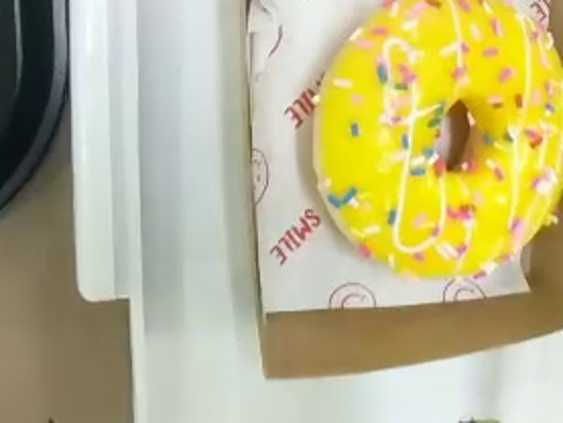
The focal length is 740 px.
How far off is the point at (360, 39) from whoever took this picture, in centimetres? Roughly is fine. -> ~21 cm
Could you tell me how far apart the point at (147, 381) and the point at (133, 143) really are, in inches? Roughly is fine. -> ~3 in
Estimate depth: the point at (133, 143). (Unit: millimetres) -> ~205 mm
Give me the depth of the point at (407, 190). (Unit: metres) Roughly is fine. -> ~0.21 m
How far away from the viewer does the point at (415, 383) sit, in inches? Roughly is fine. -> ~11 in
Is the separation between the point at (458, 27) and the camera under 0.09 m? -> No
